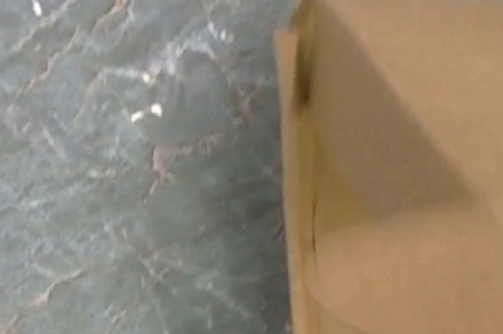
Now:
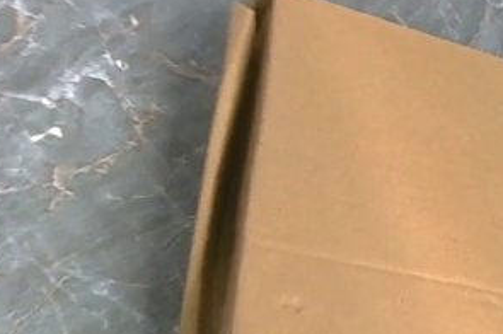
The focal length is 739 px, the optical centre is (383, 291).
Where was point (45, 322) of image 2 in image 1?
[144, 320]
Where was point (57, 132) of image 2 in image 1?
[157, 109]
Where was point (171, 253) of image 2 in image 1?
[281, 242]
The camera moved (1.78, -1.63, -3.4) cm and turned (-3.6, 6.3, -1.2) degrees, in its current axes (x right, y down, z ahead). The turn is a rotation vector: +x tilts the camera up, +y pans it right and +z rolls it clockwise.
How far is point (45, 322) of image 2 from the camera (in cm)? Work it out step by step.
Same point in image 1: (144, 320)
Lens distortion: small
Without the rotation = (144, 320) rotated by (3.6, -6.3, 1.2) degrees = (51, 268)
Parallax in y = 268 - 322 = -54 px
Pixels from centre = 268 - 291 = -23 px
Depth = (focal length × move down - pixels from centre × move ahead) / parallax = (739 × (-1.63) - (-23) × (-3.4)) / (-54) = (-1204.57 - 78.2) / (-54) = -1282.77 / (-54) = 23.8 cm
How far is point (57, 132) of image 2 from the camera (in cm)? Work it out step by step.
Same point in image 1: (157, 109)
Lens distortion: small
Without the rotation = (157, 109) rotated by (3.6, -6.3, 1.2) degrees = (64, 44)
Parallax in y = 44 - 132 = -88 px
Pixels from centre = 44 - 291 = -247 px
Depth = (focal length × move down - pixels from centre × move ahead) / parallax = (739 × (-1.63) - (-247) × (-3.4)) / (-88) = (-1204.57 - 839.8) / (-88) = -2044.37 / (-88) = 23.2 cm
